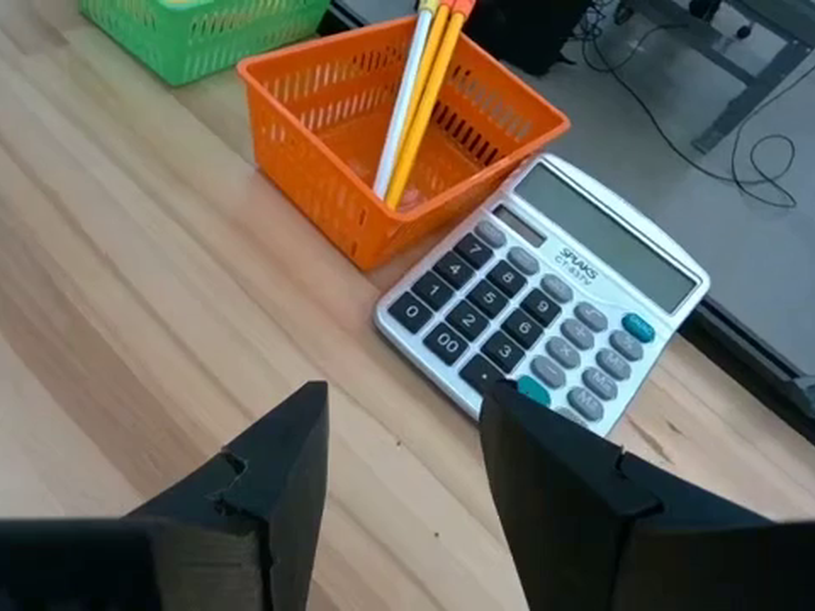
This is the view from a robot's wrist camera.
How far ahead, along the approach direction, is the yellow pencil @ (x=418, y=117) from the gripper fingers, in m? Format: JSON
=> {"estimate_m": 0.221}
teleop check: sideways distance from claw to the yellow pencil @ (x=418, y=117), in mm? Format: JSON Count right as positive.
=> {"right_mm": 21}
